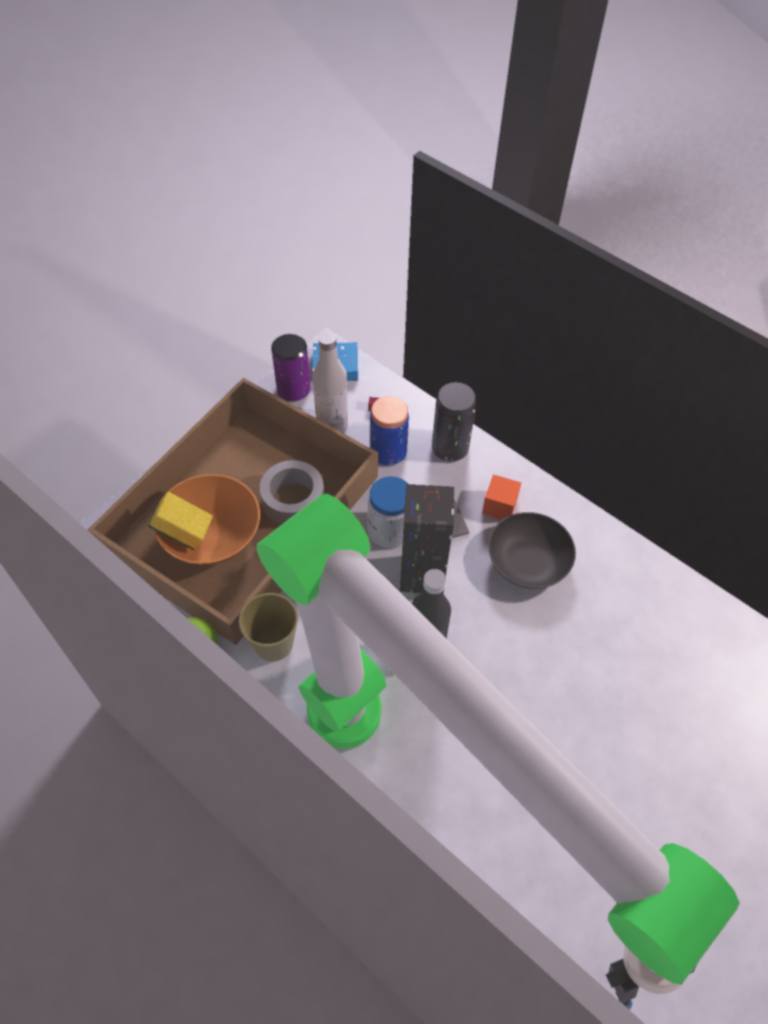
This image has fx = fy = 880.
What's the range from the camera to the box at pixel column 426, row 533? Use a full sentence. Answer: The camera sees the box at pixel column 426, row 533 at a depth of 1.31 m.
What's the range from the camera to the jar at pixel column 386, row 511? Use a full sentence. Answer: The camera sees the jar at pixel column 386, row 511 at a depth of 1.42 m.
What's the range from the camera to the bowl at pixel column 531, row 550? Use a full sentence. Answer: The camera sees the bowl at pixel column 531, row 550 at a depth of 1.51 m.
What's the range from the camera to the cup at pixel column 269, row 625? Use a full sentence. Answer: The camera sees the cup at pixel column 269, row 625 at a depth of 1.42 m.
What's the range from the camera to the spot at pixel column 691, row 911? Use a full sentence. Answer: The camera sees the spot at pixel column 691, row 911 at a depth of 0.82 m.
What's the range from the camera to the spot at pixel column 639, row 755? Use a full sentence. Answer: The camera sees the spot at pixel column 639, row 755 at a depth of 1.32 m.
how far is the jar at pixel column 386, row 511 from the bowl at pixel column 531, row 550 in real life
Use a full sentence. Answer: Taking depth into account, the bowl at pixel column 531, row 550 and the jar at pixel column 386, row 511 are 0.27 m apart.
what's the gap in depth from the spot at pixel column 528, row 769 to the spot at pixel column 472, row 442
Use a full sentence. Answer: Depth-wise, the spot at pixel column 472, row 442 exceeds the spot at pixel column 528, row 769 by 0.76 m.
